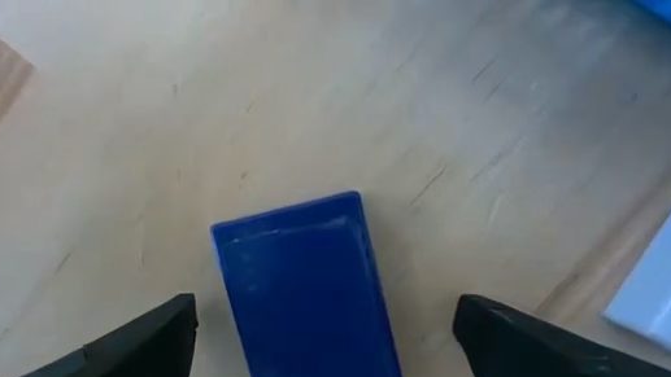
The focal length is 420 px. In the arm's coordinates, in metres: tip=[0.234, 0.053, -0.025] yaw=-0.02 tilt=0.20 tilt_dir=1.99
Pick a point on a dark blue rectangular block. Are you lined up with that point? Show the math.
Dark blue rectangular block: pixel (314, 324)
Going straight down, the gripper lands at: (333, 310)
Error right in the picture ≈ -0.004 m
Error up in the picture ≈ 0.003 m
Picture right, in the arm's axes = (cos(yaw), sin(yaw)) = (cos(-0.02), sin(-0.02)) = (1.000, -0.020)
Picture up, in the arm's axes = (-sin(yaw), cos(yaw)) = (0.020, 1.000)
Move = error right × picture right + error up × picture up = -0.004 × (1.000, -0.020) + 0.003 × (0.020, 1.000) = (-0.004, 0.003) m
New position = tip + move = (0.234, 0.053) + (-0.004, 0.003) = (0.230, 0.056) m
Distance to move = √((-0.004)² + 0.003²) = 0.005 m
Lined up (within 0.02 m)? 0.005 < 0.02, so yes
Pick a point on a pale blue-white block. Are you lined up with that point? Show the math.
Pale blue-white block: pixel (667, 279)
Going straight down, the gripper lands at: (333, 310)
Error right in the picture ≈ 0.073 m
Error up in the picture ≈ 0.012 m
Picture right, in the arm's axes = (cos(yaw), sin(yaw)) = (cos(-0.02), sin(-0.02)) = (1.000, -0.020)
Picture up, in the arm's axes = (-sin(yaw), cos(yaw)) = (0.020, 1.000)
Move = error right × picture right + error up × picture up = 0.073 × (1.000, -0.020) + 0.012 × (0.020, 1.000) = (0.073, 0.011) m
New position = tip + move = (0.234, 0.053) + (0.073, 0.011) = (0.307, 0.064) m
Distance to move = √(0.073² + 0.011²) = 0.074 m
Lined up (within 0.02 m)? 0.074 ≥ 0.02, so no
